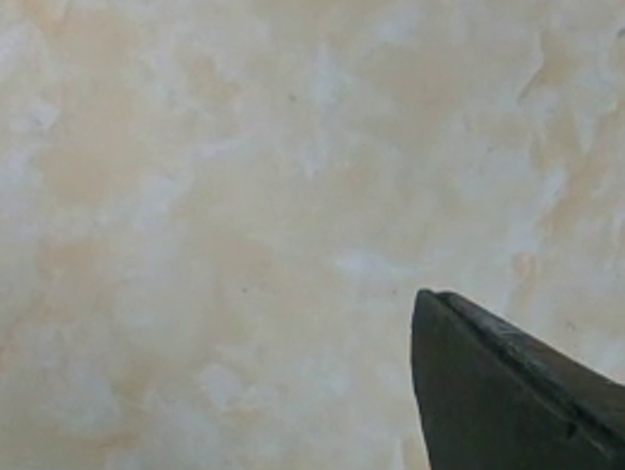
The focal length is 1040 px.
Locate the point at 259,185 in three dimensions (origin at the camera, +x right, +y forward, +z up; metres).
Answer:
(-0.021, 0.385, 0.018)

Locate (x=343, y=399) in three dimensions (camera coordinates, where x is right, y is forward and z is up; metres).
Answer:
(0.009, 0.368, -0.056)

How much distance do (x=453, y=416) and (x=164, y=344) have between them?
253mm

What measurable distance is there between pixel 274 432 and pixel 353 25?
151 millimetres

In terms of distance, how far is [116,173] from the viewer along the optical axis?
0.395 m

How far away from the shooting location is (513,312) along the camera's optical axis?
365 mm

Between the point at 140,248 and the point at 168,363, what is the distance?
0.146 feet

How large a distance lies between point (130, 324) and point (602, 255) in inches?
6.47

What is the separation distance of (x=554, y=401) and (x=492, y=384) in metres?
0.015

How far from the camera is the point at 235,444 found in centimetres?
37.0

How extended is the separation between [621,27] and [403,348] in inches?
5.21

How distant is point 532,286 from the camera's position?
0.365 metres

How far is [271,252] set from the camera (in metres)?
0.380

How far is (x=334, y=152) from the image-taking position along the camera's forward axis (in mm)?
383

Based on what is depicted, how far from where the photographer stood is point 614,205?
0.366 m

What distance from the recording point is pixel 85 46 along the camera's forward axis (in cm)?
40.7

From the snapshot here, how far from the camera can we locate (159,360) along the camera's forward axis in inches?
14.95

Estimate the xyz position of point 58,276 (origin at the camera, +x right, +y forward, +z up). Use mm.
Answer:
(-99, 392, -16)
